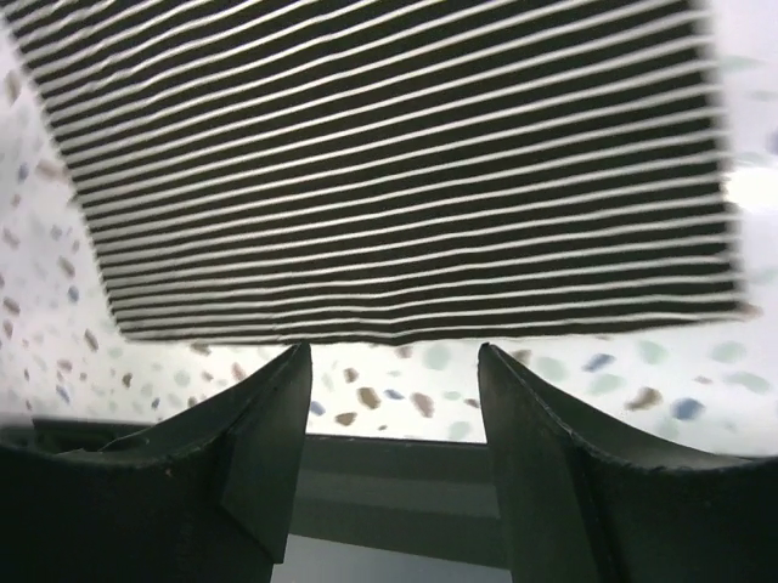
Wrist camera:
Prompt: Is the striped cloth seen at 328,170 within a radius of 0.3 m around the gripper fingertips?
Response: Yes.

